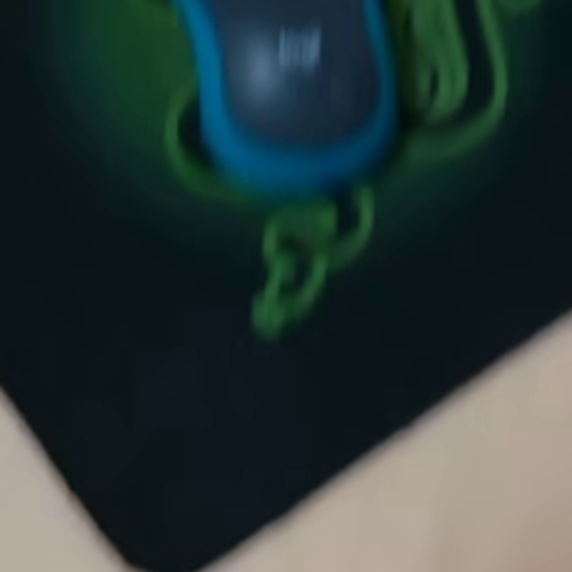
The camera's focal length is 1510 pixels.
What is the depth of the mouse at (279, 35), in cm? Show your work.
Actual span ≈ 5.4 cm
Opposite edges: (192, 49), (385, 20)
Apparent span = sqrt((385 - 192)^2 + (49 - 20)^2) = 195 px
Distance = focal length * actual span / apparent span = 1510 * 5.4 / 195 = 41.8 cm
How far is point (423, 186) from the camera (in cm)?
44.4
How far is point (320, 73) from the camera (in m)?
0.412
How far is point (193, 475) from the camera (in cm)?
43.0
